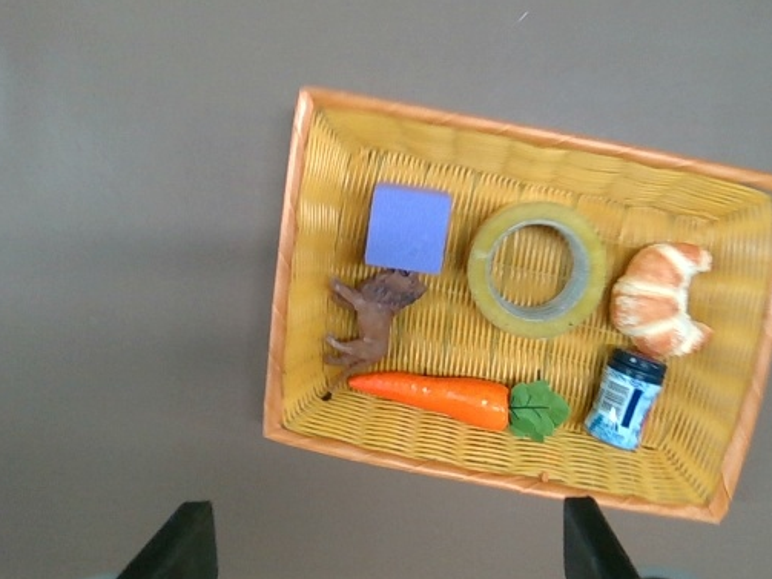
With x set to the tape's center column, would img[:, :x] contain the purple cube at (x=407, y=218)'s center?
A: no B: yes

B

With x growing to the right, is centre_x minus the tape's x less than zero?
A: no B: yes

B

